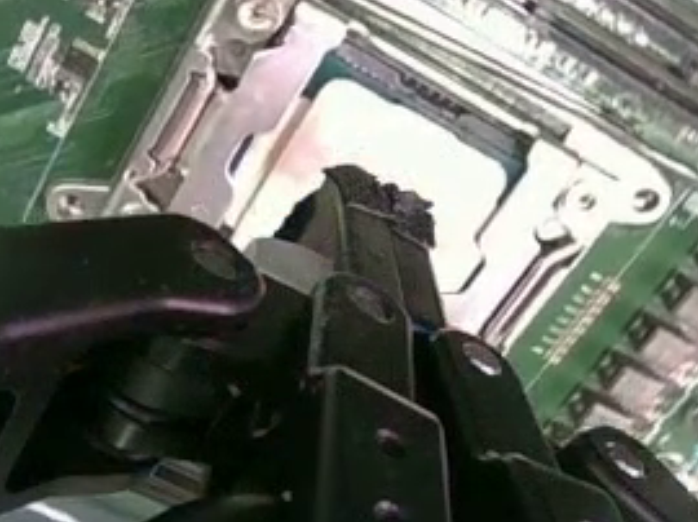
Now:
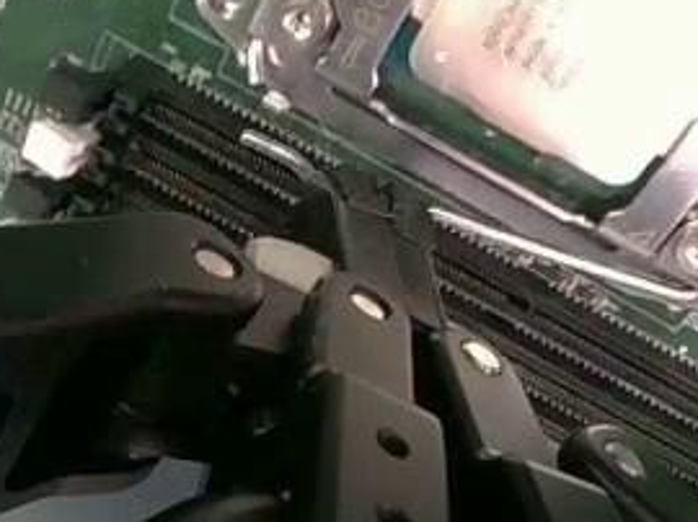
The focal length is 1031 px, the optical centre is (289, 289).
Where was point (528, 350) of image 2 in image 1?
hidden
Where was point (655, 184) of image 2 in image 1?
hidden
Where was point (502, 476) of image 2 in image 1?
on the gripper
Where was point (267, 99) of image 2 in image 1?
hidden
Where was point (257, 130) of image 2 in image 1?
hidden
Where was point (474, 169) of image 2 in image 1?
hidden
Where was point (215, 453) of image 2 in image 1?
on the gripper
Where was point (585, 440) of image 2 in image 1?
on the gripper
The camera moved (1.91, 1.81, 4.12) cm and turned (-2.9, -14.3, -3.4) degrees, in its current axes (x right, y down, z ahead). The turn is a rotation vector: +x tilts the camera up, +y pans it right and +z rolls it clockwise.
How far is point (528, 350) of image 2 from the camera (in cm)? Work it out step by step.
Same point in image 1: hidden, so can't triangulate
Depth by eye ≈ 17.5 cm
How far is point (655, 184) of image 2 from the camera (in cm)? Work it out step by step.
Same point in image 1: hidden, so can't triangulate
Depth by eye ≈ 14.9 cm
